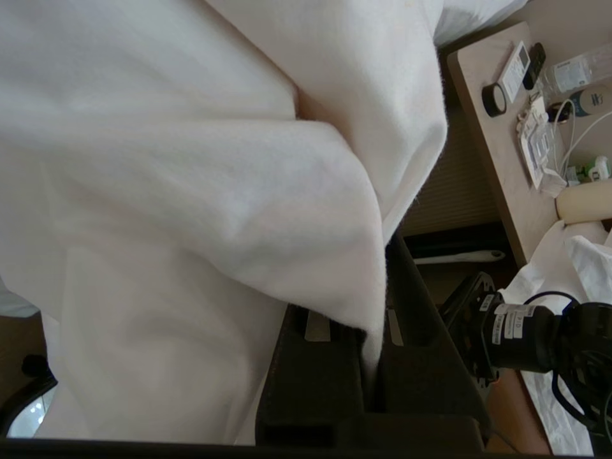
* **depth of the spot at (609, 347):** 0.438 m
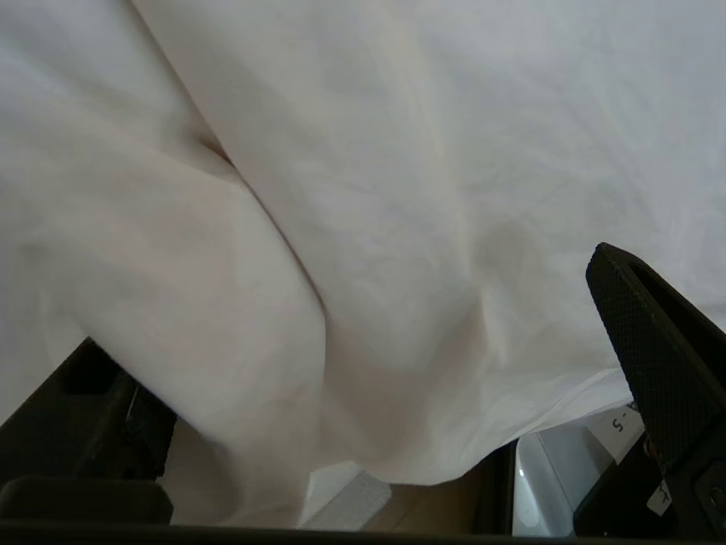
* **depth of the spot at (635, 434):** 0.499 m
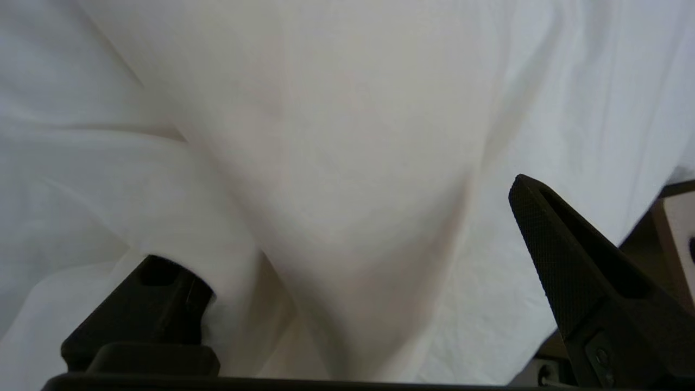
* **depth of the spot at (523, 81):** 0.205 m
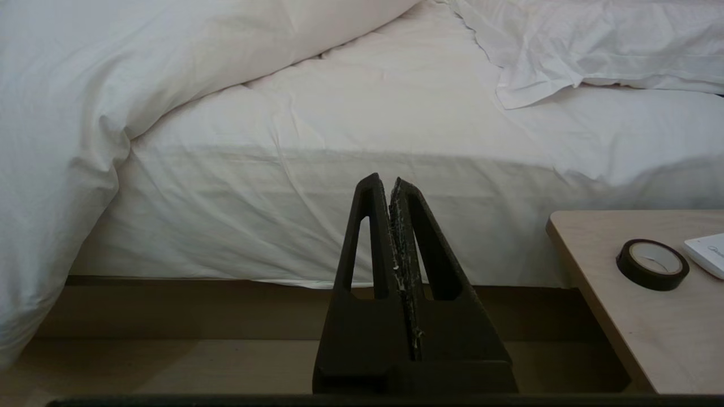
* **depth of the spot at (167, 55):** 0.487 m
